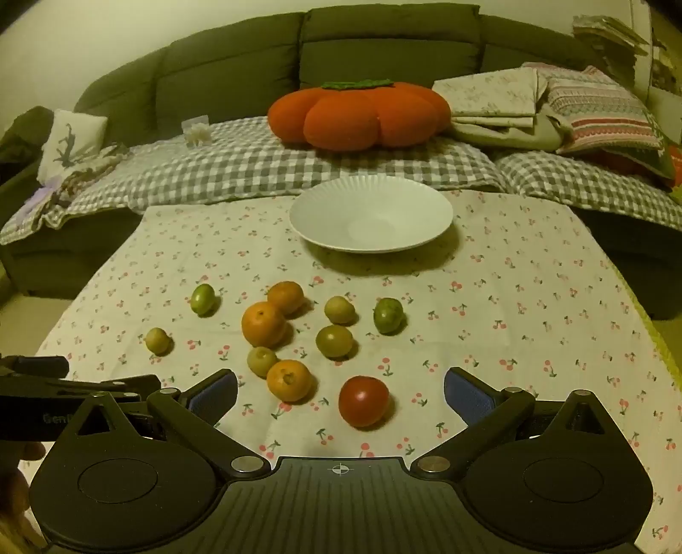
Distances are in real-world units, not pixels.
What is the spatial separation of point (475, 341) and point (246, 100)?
1.02 metres

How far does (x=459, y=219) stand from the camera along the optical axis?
440 millimetres

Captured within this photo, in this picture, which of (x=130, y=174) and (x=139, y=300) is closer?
(x=139, y=300)

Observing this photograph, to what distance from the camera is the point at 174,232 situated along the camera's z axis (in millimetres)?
480

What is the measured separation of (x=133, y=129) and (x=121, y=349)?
110.8 cm

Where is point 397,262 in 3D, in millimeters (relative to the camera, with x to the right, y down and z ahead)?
(63, -38, 367)

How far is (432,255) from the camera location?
0.38 metres

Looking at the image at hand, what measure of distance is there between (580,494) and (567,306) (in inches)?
12.94

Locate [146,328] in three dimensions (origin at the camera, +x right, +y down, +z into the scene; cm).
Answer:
(-22.7, 3.9, 31.8)

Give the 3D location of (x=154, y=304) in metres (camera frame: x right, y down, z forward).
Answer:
(-0.234, 0.011, 0.349)

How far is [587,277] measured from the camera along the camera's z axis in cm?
32.0

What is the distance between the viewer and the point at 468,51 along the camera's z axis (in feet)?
2.33

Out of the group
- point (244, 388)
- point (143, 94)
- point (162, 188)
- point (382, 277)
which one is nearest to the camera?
point (244, 388)

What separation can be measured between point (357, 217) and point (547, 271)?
0.27 m

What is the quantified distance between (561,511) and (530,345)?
266mm

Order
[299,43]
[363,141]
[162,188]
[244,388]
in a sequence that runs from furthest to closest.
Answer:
1. [299,43]
2. [162,188]
3. [363,141]
4. [244,388]

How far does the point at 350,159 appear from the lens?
20.46 inches

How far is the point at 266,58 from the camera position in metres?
0.82

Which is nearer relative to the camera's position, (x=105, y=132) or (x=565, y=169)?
(x=565, y=169)

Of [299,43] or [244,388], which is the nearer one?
[244,388]

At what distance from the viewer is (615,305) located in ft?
0.92

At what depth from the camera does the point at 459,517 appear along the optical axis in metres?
0.04

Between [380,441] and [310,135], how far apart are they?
1.537 ft
